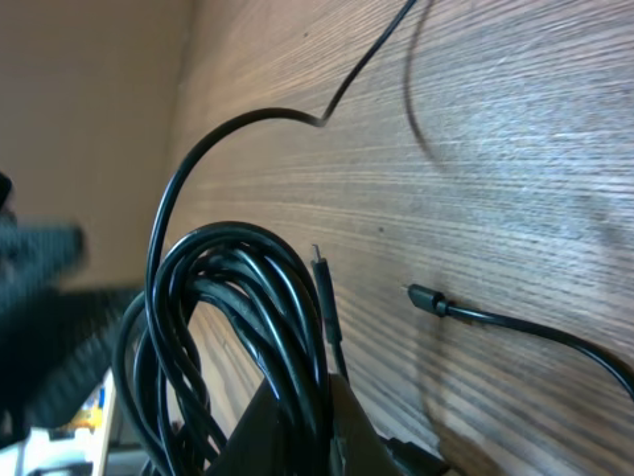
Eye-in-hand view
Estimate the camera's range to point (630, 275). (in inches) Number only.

4.6

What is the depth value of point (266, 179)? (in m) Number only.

0.349

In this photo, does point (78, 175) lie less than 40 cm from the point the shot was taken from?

no

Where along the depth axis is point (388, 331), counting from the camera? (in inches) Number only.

7.7

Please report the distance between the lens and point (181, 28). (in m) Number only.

0.772

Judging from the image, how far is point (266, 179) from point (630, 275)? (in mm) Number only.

271

